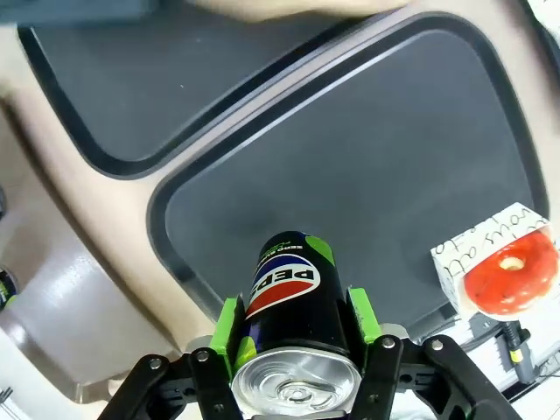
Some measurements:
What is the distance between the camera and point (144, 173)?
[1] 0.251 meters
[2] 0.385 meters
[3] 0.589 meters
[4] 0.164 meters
1

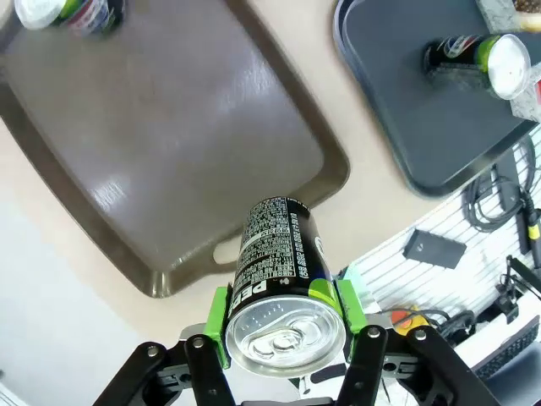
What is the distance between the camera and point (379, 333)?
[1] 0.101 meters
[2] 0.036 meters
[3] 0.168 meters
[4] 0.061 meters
1

